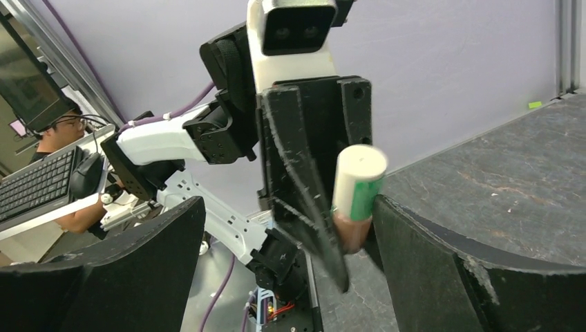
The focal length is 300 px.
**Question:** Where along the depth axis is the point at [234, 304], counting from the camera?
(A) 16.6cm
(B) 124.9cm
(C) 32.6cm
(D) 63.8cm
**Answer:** (D)

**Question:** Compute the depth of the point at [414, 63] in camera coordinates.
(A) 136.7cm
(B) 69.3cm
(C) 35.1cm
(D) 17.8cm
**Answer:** (B)

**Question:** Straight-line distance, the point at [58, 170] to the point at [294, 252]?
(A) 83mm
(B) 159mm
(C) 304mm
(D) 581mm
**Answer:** (D)

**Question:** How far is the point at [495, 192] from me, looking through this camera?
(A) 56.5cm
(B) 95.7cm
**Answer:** (A)

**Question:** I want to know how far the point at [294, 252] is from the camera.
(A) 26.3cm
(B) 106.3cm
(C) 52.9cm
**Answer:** (C)

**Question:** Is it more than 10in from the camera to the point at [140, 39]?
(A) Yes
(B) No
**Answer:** (A)

